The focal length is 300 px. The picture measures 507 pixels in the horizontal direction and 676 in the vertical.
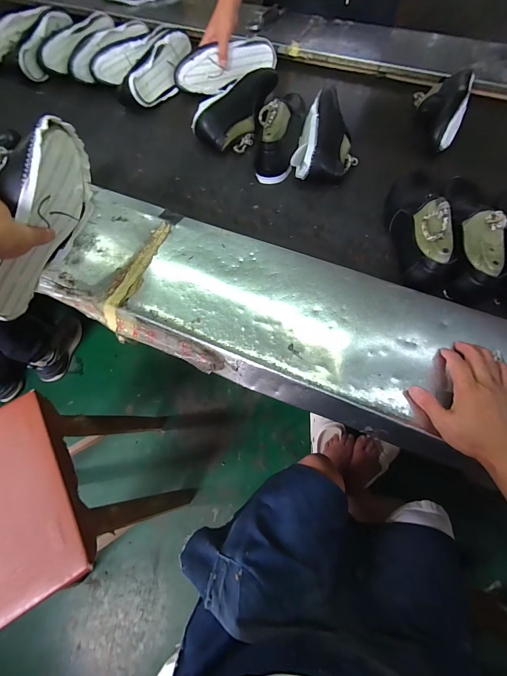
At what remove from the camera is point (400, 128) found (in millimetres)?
826

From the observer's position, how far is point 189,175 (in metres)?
0.689

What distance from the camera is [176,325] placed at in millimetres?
491

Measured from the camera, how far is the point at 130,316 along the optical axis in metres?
0.499

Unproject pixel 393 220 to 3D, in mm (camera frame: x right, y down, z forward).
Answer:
(275, -230, 579)

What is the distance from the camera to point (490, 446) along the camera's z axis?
13.54 inches

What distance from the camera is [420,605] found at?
1.511ft

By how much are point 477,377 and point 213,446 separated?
0.885 meters

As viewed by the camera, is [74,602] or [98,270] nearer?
[98,270]

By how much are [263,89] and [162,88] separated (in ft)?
0.941

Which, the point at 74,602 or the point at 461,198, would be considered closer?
the point at 461,198

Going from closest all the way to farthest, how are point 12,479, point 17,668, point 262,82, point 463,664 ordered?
point 463,664 < point 12,479 < point 262,82 < point 17,668

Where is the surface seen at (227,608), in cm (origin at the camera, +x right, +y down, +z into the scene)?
(-3.7, 38.4, 42.0)

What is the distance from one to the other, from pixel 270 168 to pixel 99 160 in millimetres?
413

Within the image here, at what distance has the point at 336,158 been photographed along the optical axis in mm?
621

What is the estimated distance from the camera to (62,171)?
0.434 metres

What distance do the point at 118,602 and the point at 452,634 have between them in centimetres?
90.5

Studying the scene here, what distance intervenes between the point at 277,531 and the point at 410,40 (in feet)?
4.495

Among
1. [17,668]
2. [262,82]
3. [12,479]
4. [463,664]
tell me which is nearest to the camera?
[463,664]

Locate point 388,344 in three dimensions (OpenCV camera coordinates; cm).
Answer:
(20.7, 1.0, 45.4)

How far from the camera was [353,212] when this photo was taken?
2.086 feet

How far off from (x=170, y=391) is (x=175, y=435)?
17.1 cm
